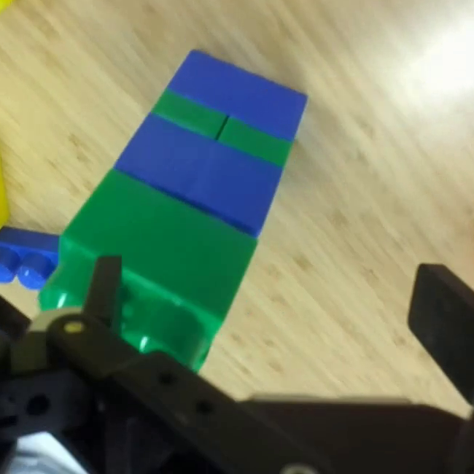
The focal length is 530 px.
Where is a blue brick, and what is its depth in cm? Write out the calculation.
Position in the image: (221, 86)
Edge pixels: (178, 69), (300, 119)
Size in the image = sqrt((300 - 178)**2 + (119 - 69)**2) = 132 px
Physical size ~ 6.3 cm
Depth = focal length * physical size / size in the image = 530 * 6.3 / 132 = 25.3 cm
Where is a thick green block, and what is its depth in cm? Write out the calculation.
Position in the image: (179, 110)
Edge pixels: (158, 101), (221, 128)
Size in the image = sqrt((221 - 158)**2 + (128 - 101)**2) = 69 px
Physical size ~ 3.2 cm
Depth = focal length * physical size / size in the image = 530 * 3.2 / 69 = 24.6 cm
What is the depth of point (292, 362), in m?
0.439
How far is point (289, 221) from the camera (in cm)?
33.3
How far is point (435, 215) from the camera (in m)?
0.291
